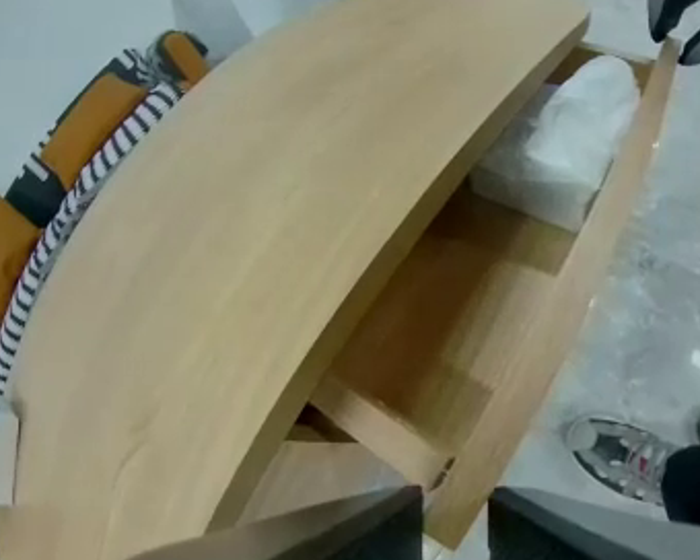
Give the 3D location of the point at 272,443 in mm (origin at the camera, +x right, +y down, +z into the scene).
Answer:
(-30, 56, 103)

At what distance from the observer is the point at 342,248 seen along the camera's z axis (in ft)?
0.396

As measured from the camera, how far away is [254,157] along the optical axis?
19.6cm

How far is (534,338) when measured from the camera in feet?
0.333

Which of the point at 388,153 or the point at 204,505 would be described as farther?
the point at 388,153

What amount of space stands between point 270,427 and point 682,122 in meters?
1.116

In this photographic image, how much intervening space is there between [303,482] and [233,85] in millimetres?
373

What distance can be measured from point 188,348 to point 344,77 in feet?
0.637

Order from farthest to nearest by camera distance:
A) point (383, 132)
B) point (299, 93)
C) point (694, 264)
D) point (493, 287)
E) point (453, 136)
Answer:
point (694, 264) > point (299, 93) > point (493, 287) > point (383, 132) > point (453, 136)

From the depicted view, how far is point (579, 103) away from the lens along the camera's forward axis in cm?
14.9

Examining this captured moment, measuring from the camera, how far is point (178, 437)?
0.117 m

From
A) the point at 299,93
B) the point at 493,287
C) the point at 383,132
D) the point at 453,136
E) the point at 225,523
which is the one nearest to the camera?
the point at 225,523

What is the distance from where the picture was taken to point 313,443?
13.0 cm

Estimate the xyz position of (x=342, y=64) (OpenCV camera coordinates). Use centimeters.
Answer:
(-1.3, -16.3, 22.4)

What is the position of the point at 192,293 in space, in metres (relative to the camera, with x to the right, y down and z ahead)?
(-0.078, 0.005, 0.155)

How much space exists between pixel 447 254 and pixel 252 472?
0.166 metres

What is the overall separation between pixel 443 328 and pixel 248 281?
0.112 metres

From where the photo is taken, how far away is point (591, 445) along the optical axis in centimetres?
29.7

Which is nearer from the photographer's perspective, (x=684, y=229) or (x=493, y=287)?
(x=493, y=287)

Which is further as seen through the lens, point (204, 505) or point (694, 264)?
point (694, 264)

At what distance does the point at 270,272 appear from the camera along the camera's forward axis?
133mm

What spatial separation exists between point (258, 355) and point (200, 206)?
0.408 ft

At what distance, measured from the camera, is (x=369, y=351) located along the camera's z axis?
193 millimetres
